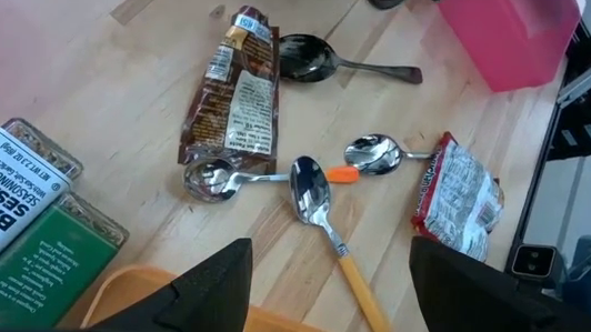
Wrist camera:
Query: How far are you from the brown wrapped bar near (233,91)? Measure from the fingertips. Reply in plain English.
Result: The fingertips are 19.9cm from the brown wrapped bar near (233,91).
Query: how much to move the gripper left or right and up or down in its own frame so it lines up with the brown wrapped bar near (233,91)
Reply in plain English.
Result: To center the brown wrapped bar near (233,91) on the tool axis, the gripper moves 6.2cm left and 3.1cm up.
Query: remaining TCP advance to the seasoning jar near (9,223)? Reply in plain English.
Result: 6.2cm from the fingertips.
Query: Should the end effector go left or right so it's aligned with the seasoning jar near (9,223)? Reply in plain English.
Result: Left, I think.
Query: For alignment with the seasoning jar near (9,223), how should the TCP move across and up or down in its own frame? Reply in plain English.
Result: In the gripper's frame, pointing the fingers straight at the seasoning jar near (9,223) calls for a shift of 15.4cm left and 2.1cm down.
